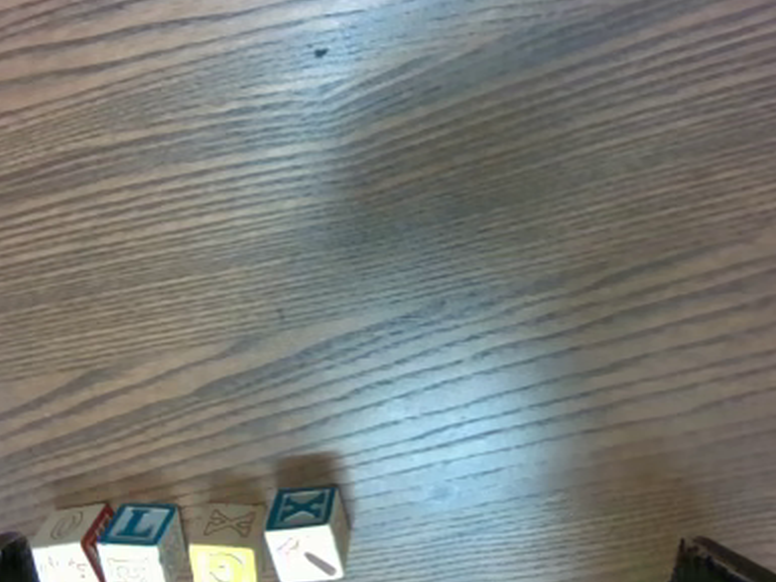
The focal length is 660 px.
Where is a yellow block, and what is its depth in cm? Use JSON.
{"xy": [222, 564], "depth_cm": 29.4}
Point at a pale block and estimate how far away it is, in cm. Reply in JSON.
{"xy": [65, 556], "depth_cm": 30.2}
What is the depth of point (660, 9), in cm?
21.4
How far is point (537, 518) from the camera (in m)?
0.301
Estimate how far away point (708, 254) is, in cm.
24.4
